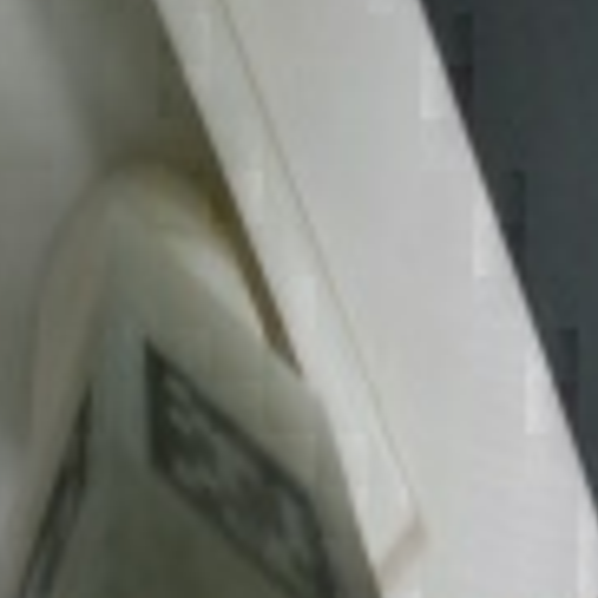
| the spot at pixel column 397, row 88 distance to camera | 13.2 cm |
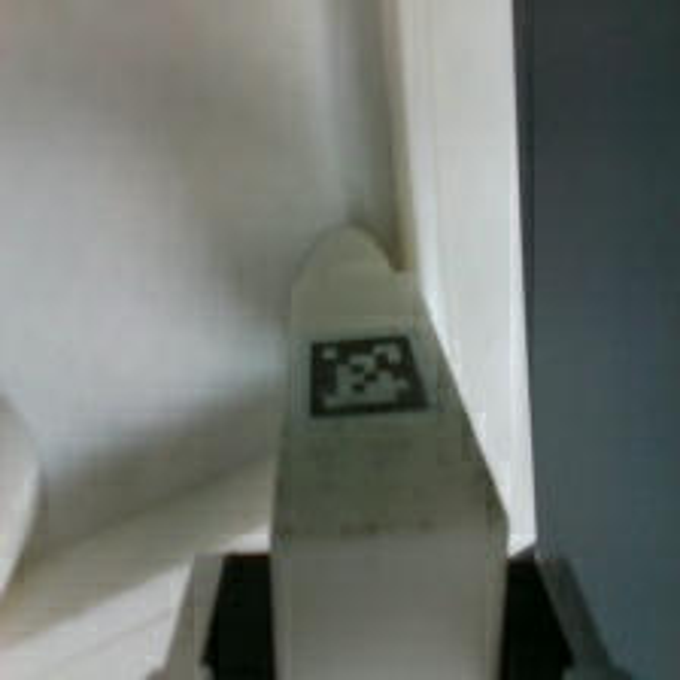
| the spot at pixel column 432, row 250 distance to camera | 12.3 cm |
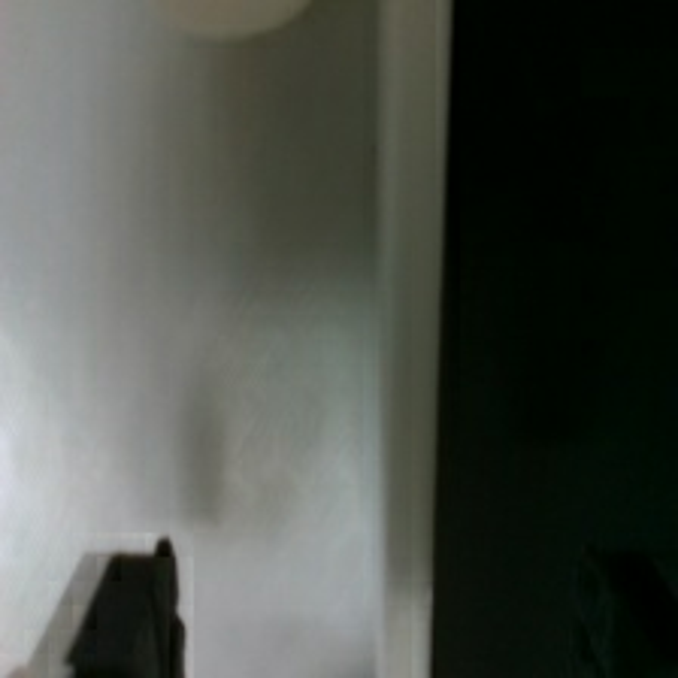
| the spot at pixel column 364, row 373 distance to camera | 10.6 cm |
